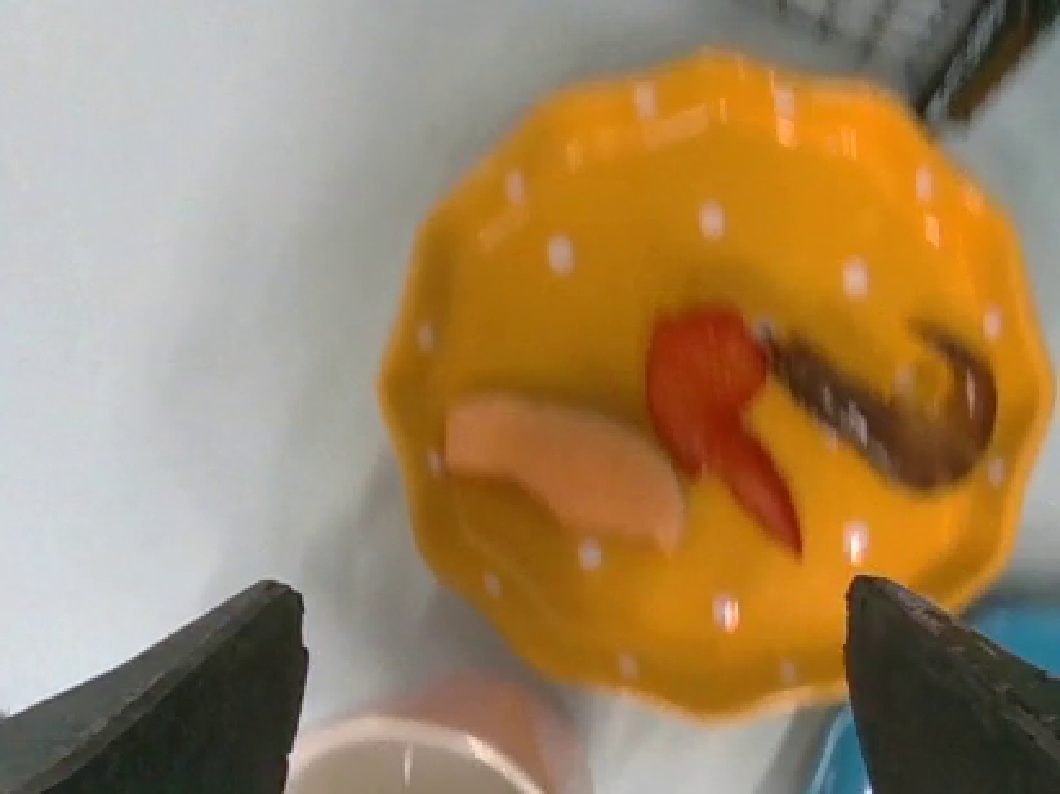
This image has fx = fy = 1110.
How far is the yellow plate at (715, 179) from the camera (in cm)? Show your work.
Real span ≈ 19.0 cm
Edges: (403, 298), (1030, 468)
Apparent span = √((1030 − 403)² + (468 − 298)²) = 650 px
Distance from the camera = focal length × real span / apparent span = 1110 × 19.0 / 650 = 32.4 cm
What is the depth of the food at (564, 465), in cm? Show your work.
Real span ≈ 7.8 cm
Edges: (443, 425), (685, 506)
Apparent span = √((685 − 443)² + (506 − 425)²) = 255 px
Distance from the camera = focal length × real span / apparent span = 1110 × 7.8 / 255 = 34.0 cm
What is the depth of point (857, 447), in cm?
33.2
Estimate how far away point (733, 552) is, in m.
0.340
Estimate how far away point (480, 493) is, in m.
0.343
